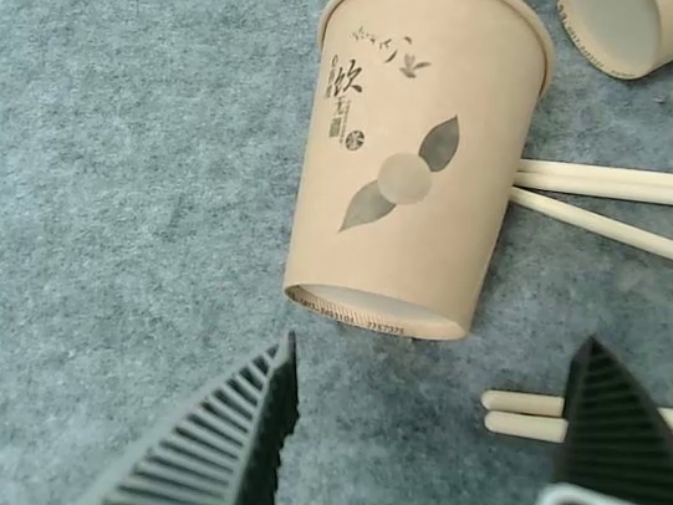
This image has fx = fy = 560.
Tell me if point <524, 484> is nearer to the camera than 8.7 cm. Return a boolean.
False
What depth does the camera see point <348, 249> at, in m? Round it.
That's 0.13 m.
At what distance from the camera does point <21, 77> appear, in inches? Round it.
Looks like 8 in.
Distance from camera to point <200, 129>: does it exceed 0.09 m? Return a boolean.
True
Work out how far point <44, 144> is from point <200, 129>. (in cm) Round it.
Estimated: 6 cm.
